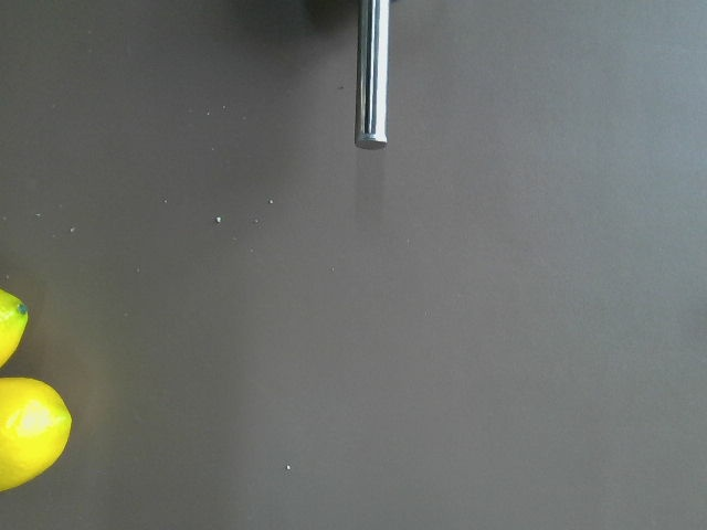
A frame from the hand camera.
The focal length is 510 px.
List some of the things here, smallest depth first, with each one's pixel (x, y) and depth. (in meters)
yellow lemon: [35, 423], 0.297 m
yellow lemon: [13, 315], 0.312 m

